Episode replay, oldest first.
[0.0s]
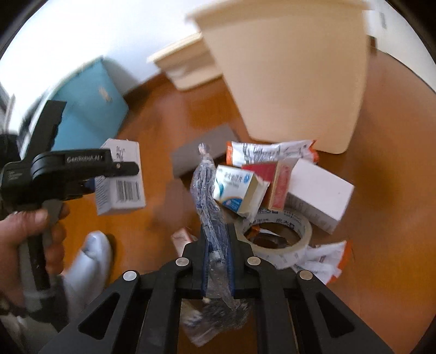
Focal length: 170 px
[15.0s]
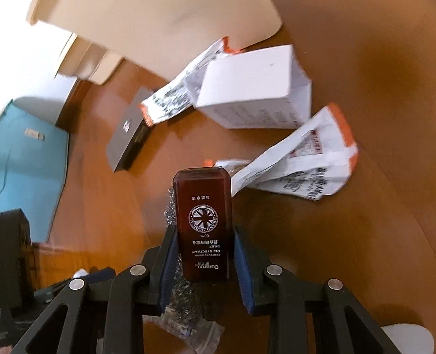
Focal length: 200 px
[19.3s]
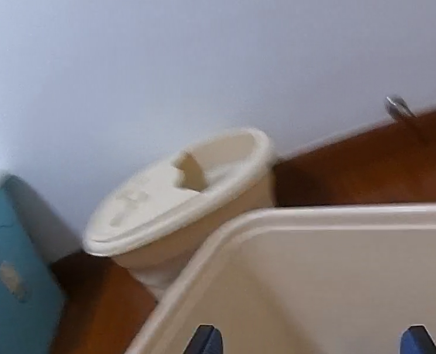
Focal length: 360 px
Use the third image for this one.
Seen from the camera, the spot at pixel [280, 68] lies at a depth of 76.2cm.
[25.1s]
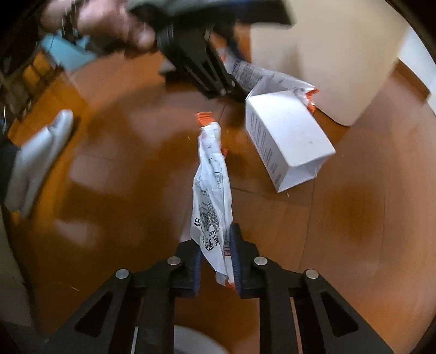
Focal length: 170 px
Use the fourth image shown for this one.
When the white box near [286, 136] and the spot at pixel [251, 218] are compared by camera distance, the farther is the spot at pixel [251, 218].
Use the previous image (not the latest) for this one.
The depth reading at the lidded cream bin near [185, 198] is 55.5cm.
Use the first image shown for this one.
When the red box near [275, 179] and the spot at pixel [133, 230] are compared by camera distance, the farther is the spot at pixel [133, 230].
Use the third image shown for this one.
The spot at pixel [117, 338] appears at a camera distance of 66.7cm.
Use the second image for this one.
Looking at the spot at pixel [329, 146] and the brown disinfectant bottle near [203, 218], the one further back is the spot at pixel [329, 146].
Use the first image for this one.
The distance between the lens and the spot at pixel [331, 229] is 18.1cm.
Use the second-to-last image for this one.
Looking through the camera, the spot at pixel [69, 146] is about 84.3cm away.
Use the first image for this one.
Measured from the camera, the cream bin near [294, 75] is 16.1cm away.
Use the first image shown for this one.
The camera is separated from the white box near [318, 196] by 17.4cm.
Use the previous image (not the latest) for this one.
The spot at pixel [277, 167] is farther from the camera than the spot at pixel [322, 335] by 54.7cm.
